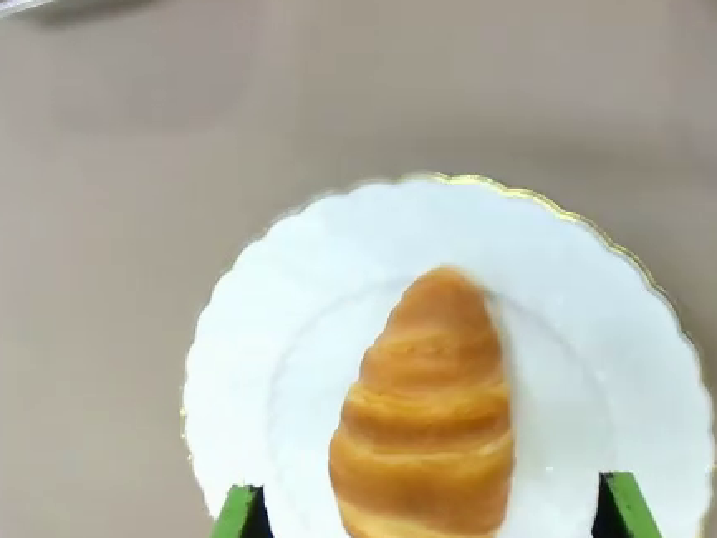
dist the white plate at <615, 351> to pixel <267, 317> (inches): 5
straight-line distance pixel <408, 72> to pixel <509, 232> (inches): 3
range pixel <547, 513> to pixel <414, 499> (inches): 2
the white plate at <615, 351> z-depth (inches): 7
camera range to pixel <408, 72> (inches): 8
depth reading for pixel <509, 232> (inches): 8
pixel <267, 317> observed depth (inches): 9
